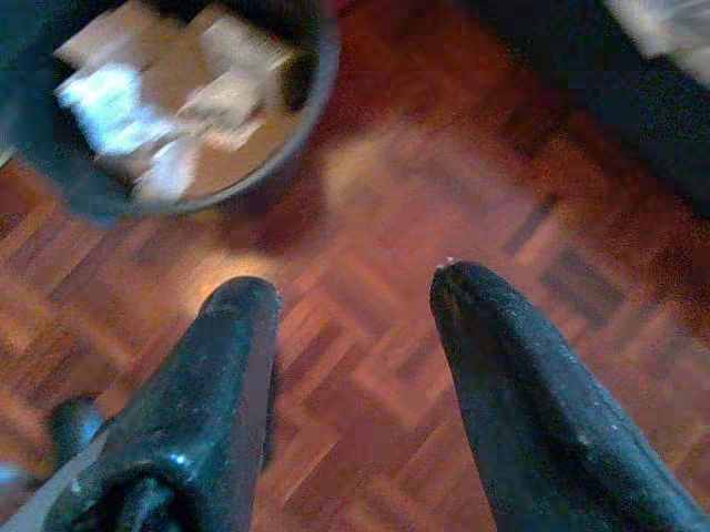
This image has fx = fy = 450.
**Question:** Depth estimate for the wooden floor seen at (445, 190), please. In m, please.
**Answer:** 0.679

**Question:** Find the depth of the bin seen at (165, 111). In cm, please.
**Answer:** 51.0

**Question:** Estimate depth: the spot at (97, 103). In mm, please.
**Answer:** 457

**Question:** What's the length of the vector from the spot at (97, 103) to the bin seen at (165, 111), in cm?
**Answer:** 7.2

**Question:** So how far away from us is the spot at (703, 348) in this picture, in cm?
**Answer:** 70.2

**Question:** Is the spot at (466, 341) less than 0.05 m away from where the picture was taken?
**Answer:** No

